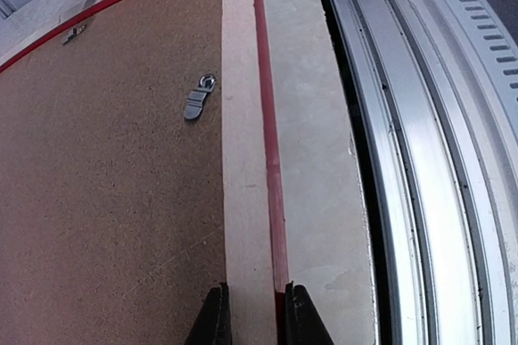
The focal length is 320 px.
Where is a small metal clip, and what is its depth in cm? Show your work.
Location: (194, 103)
Endpoints: (187, 120), (210, 74)
Span in the image = √((210 - 187)² + (120 - 74)²) = 51 px
True span ≈ 2.2 cm
Depth = focal length × true span / span in the image = 320 × 2.2 / 51 = 13.8 cm
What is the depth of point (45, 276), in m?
0.12
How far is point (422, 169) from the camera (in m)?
0.15
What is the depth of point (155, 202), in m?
0.12
